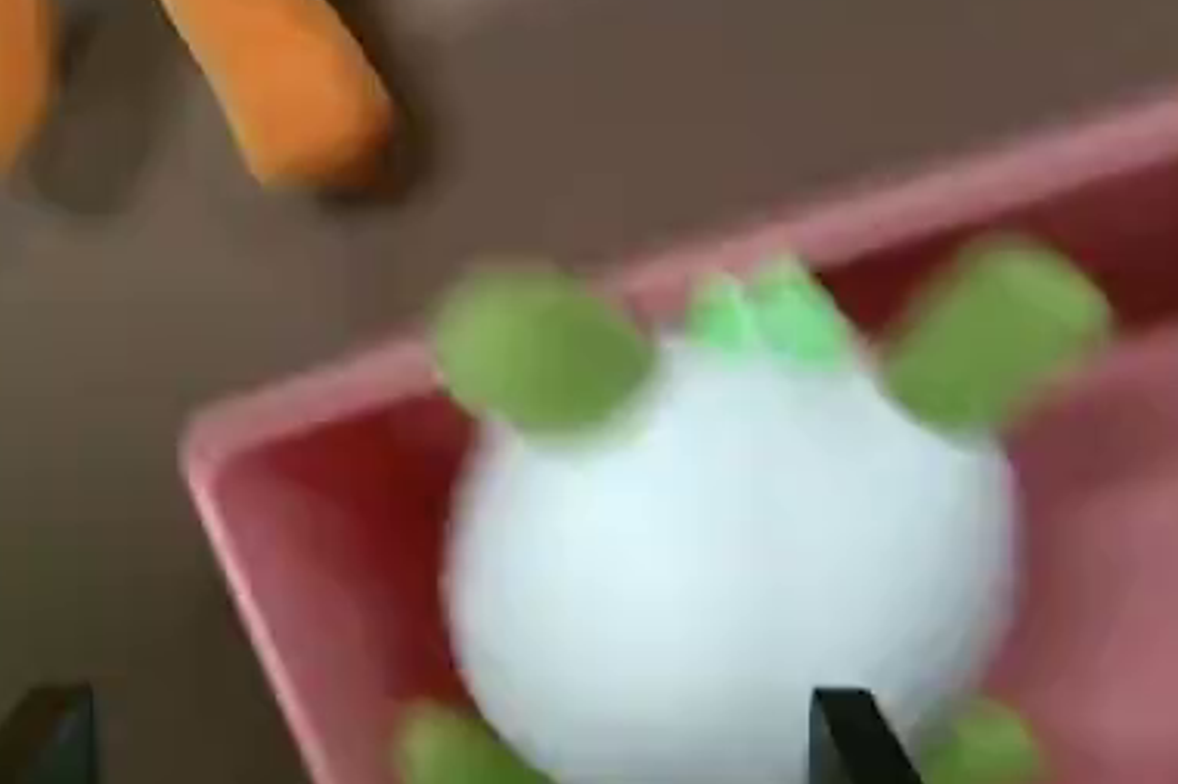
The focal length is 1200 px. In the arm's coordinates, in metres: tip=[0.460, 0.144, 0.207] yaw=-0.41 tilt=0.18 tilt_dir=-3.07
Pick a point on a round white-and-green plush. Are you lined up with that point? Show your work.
Round white-and-green plush: pixel (730, 581)
Where the gripper would land: (538, 510)
Offset right in the image ~ 0.034 m
Offset up in the image ~ -0.009 m
Image right, in the arm's axes = (cos(yaw), sin(yaw)) = (cos(-0.41), sin(-0.41)) = (0.917, -0.399)
Image up, in the arm's axes = (-sin(yaw), cos(yaw)) = (0.399, 0.917)
Move = offset right * image right + offset up * image up = 0.034 * (0.917, -0.399) + (-0.009) * (0.399, 0.917) = (0.028, -0.022) m
New position = tip + move = (0.460, 0.144) + (0.028, -0.022) = (0.488, 0.122) m
Distance to move = sqrt(0.028**2 + (-0.022)**2) = 0.036 m
Lined up (within 0.02 m)? 0.036 >= 0.02, so no
